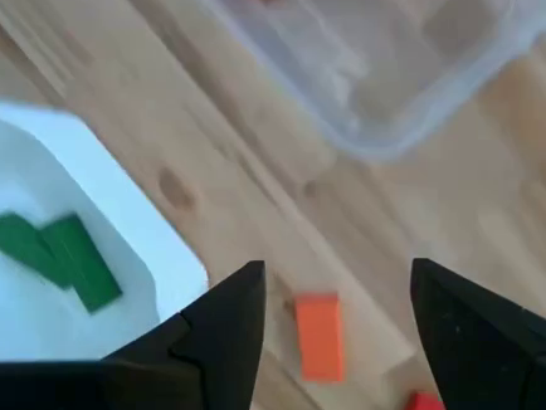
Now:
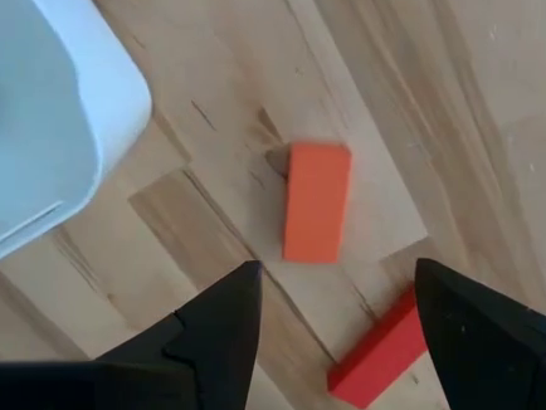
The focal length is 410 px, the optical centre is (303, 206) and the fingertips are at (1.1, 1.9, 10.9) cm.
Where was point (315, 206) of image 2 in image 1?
[317, 338]
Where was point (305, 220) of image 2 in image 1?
[311, 348]
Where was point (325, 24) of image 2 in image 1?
[307, 218]
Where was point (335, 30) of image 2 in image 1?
[313, 221]
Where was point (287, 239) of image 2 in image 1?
[301, 362]
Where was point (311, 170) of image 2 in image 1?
[312, 311]
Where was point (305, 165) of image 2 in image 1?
[307, 308]
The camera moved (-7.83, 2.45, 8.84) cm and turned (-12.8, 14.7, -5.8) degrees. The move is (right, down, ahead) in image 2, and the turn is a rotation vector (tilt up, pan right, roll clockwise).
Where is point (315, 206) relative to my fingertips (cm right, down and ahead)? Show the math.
In image 1: (317, 338)
Lens distortion: small
Corrected for the turn = (317, 338) rotated by (12.8, -14.7, 5.8) degrees = (203, 240)
Parallax in x = 203 − 315 = -112 px
Pixels from centre = 203 − 303 = -100 px
Depth = (focal length × move right − pixels from centre × move ahead) / parallax = (410 × (-7.83) − (-100) × 8.84) / (-112) = (-3210.3 − (-884)) / (-112) = -2326.3 / (-112) = 20.8 cm
Right of the camera = (x − centre x) × depth / focal length = (315 − 303) × 20.8 / 410 = 0.6 cm
Down from the camera = (y − centre y) × depth / focal length = (206 − 206) × 20.8 / 410 = 0.0 cm
Offset = (right, down, depth) − fingertips = (0.6, 0.0, 20.8) − (1.1, 1.9, 10.9) = (-0.5, -1.9, 9.9) cm
Between the fingers? no
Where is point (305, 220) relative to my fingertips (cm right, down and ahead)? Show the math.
In image 1: (311, 348)
Lens distortion: small
Corrected for the turn = (311, 348) rotated by (12.8, -14.7, 5.8) degrees = (196, 249)
Parallax in x = 196 − 305 = -109 px
Pixels from centre = 196 − 303 = -107 px
Depth = (focal length × move right − pixels from centre × move ahead) / parallax = (410 × (-7.83) − (-107) × 8.84) / (-109) = (-3210.3 − (-945.88)) / (-109) = -2264.42 / (-109) = 20.8 cm
Right of the camera = (x − centre x) × depth / focal length = (305 − 303) × 20.8 / 410 = 0.1 cm
Down from the camera = (y − centre y) × depth / focal length = (220 − 206) × 20.8 / 410 = 0.7 cm
Offset = (right, down, depth) − fingertips = (0.1, 0.7, 20.8) − (1.1, 1.9, 10.9) = (-1.0, -1.2, 9.9) cm
Between the fingers? no
